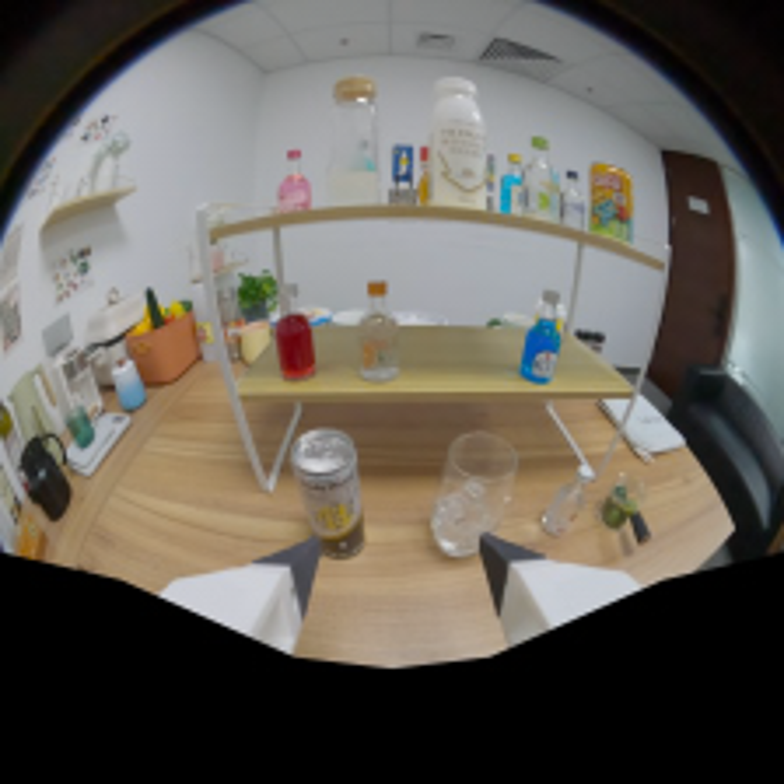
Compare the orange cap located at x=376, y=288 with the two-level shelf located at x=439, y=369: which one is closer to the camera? The orange cap
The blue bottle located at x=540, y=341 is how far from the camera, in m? 0.284 metres
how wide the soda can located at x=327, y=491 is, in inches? 1.9 inches
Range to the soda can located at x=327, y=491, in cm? 23.3 centimetres
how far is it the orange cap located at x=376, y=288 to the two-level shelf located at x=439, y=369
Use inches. 4.5 inches
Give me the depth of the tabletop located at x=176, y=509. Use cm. 32.6 centimetres
